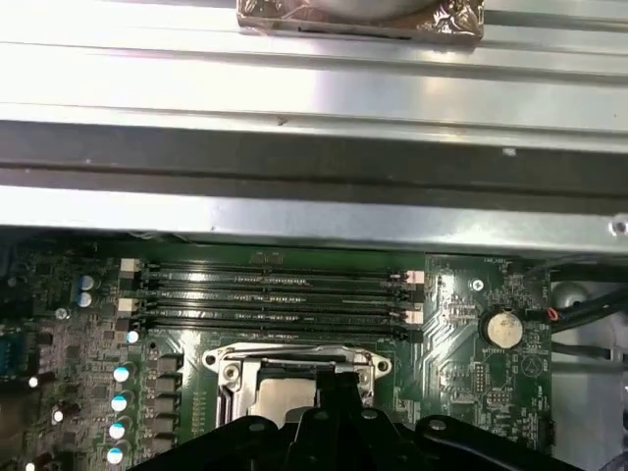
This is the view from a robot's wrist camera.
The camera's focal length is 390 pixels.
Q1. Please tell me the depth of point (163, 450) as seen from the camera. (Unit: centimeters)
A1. Somewhere near 20.0 centimeters.

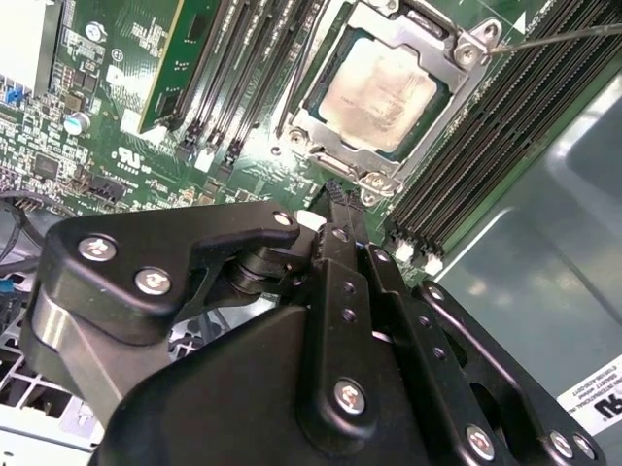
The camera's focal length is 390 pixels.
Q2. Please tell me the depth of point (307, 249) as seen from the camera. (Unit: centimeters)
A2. Somewhere near 11.9 centimeters.

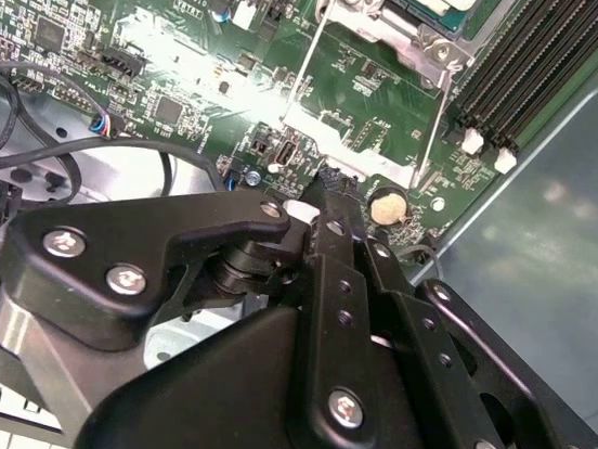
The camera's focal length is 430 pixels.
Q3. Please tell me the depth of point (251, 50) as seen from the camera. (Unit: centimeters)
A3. Somewhere near 19.1 centimeters.

